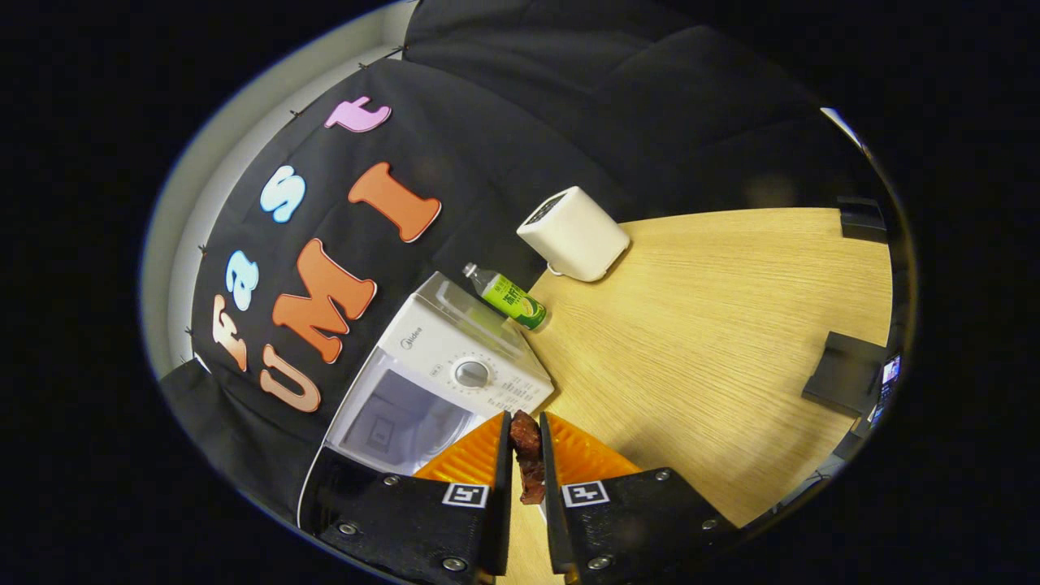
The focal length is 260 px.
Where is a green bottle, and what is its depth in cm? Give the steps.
Pixel: (507, 297)
Endpoints: (464, 266), (542, 322)
Size in the image = √((542 - 464)² + (322 - 266)²) = 96 px
Real size ≈ 18.6 cm
Distance = focal length · real size / size in the image = 260 · 18.6 / 96 = 50.4 cm
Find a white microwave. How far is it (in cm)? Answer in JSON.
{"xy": [452, 370], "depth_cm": 28.3}
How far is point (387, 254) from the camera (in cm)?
65.8
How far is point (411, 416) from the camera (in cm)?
53.6
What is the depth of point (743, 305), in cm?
18.2
